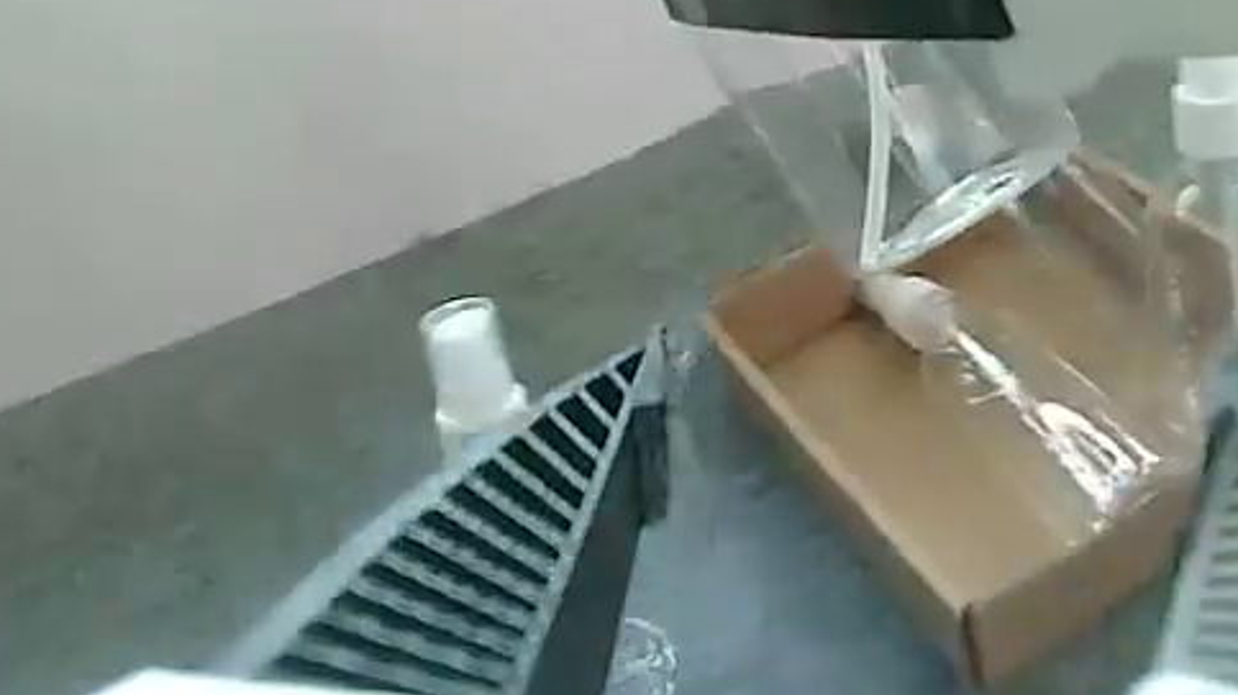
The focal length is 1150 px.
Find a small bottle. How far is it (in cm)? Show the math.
Position in the image: (470, 375)
Endpoints: (433, 383), (508, 358)
Apparent size = √((508 - 433)² + (383 - 358)²) = 79 px
Actual size ≈ 1.8 cm
Depth = focal length × actual size / apparent size = 1150 × 1.8 / 79 = 26.2 cm
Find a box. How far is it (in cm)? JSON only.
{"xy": [1118, 586], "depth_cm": 31.8}
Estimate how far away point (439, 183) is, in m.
0.55
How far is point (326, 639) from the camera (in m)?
0.09
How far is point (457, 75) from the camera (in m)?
0.53
